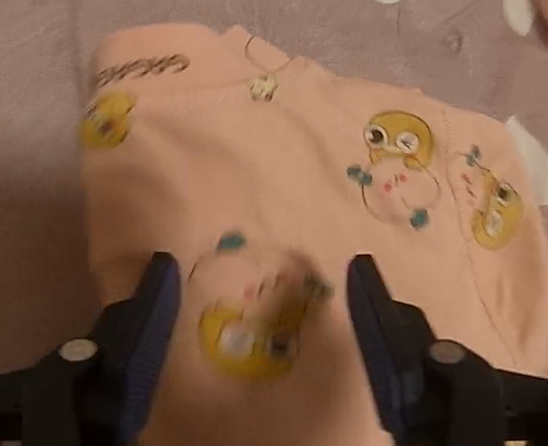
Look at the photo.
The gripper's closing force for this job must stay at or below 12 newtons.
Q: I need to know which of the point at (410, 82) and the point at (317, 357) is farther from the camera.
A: point at (410, 82)
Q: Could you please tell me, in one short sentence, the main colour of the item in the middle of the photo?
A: It is a peach colour.
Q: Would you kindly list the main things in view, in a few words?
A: Printed garment, spotted fabric surface, two gripper jaws
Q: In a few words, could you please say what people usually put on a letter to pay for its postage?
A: A postage stamp
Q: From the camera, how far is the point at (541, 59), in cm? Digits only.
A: 35.6
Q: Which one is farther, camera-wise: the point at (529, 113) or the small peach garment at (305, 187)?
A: point at (529, 113)
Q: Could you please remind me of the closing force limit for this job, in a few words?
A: 12 newtons
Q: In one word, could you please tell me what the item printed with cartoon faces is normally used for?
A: Wearing
